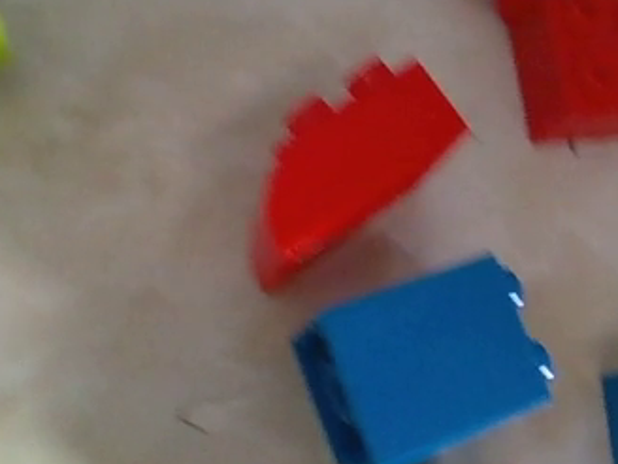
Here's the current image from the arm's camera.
<question>Is the red curved lego at [349, 159] more than 0.6 in wide, edge to edge? Yes or no?</question>
<answer>yes</answer>
<question>Is the blue block at [421, 364] more than 2 in wide, edge to edge? Yes or no?</question>
<answer>no</answer>
<question>how long the blue block at [421, 364] is?</question>
<answer>About 1.9 in.</answer>
